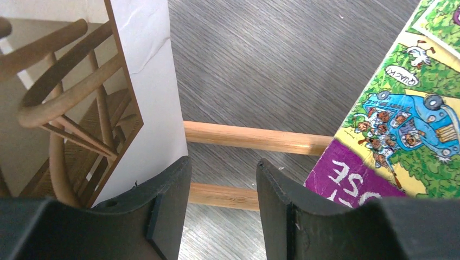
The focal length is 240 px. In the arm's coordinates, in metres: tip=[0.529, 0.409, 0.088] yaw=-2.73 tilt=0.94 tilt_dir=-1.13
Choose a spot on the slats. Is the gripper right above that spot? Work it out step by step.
Slats: at (255, 138)
Going straight down, the gripper lands at: (226, 157)
Gap right in the picture ≈ 0.022 m
Gap up in the picture ≈ 0.015 m
Picture right, in the arm's axes = (cos(yaw), sin(yaw)) = (cos(-2.73), sin(-2.73)) = (-0.916, -0.400)
Picture up, in the arm's axes = (-sin(yaw), cos(yaw)) = (0.400, -0.916)
Move = gap right × picture right + gap up × picture up = 0.022 × (-0.916, -0.400) + 0.015 × (0.400, -0.916) = (-0.014, -0.023) m
Target = tip + move = (0.529, 0.409) + (-0.014, -0.023) = (0.515, 0.386) m
Distance to move = √((-0.014)² + (-0.023)²) = 0.027 m
Lined up (within 0.02 m)? 0.027 ≥ 0.02, so no
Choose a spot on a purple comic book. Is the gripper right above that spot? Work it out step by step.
Purple comic book: at (390, 124)
Going straight down, the gripper lands at: (226, 157)
Gap right in the picture ≈ 0.082 m
Gap up in the picture ≈ 0.019 m
Picture right, in the arm's axes = (cos(yaw), sin(yaw)) = (cos(-2.73), sin(-2.73)) = (-0.916, -0.400)
Picture up, in the arm's axes = (-sin(yaw), cos(yaw)) = (0.400, -0.916)
Move = gap right × picture right + gap up × picture up = 0.082 × (-0.916, -0.400) + 0.019 × (0.400, -0.916) = (-0.068, -0.050) m
Target = tip + move = (0.529, 0.409) + (-0.068, -0.050) = (0.461, 0.359) m
Distance to move = √((-0.068)² + (-0.050)²) = 0.084 m
Lined up (within 0.02 m)? 0.084 ≥ 0.02, so no
